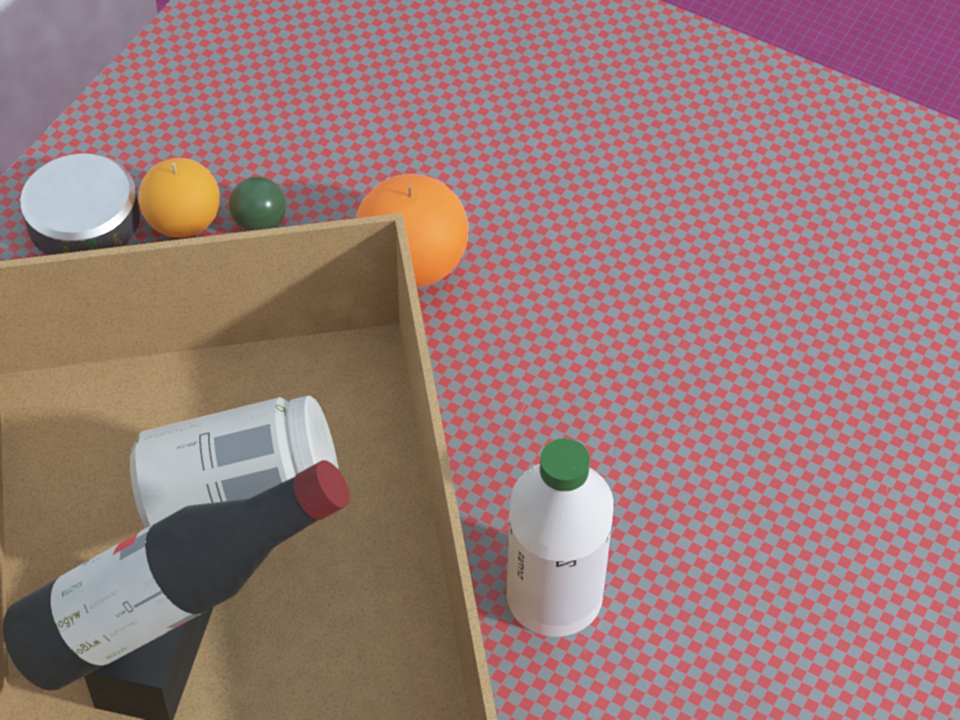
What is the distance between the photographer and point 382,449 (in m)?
1.390

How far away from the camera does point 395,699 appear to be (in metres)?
1.277

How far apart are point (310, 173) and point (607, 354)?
282 mm

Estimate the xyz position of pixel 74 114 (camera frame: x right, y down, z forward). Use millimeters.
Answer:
(-321, -194, 1578)

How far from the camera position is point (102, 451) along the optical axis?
1387 mm

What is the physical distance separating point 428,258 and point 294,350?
11.8 centimetres

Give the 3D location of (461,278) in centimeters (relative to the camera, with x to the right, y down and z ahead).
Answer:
(-1.4, -6.1, 148.4)

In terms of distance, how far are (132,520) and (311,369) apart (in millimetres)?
172

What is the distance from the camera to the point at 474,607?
3.885ft

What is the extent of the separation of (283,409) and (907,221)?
0.543 metres

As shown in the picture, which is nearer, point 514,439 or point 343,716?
point 343,716

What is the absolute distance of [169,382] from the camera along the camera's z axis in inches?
55.98

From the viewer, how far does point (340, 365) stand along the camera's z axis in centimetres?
143.2

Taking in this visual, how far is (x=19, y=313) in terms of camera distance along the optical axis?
4.508 feet

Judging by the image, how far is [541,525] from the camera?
3.981 feet

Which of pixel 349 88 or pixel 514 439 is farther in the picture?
pixel 349 88

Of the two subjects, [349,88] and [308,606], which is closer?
[308,606]
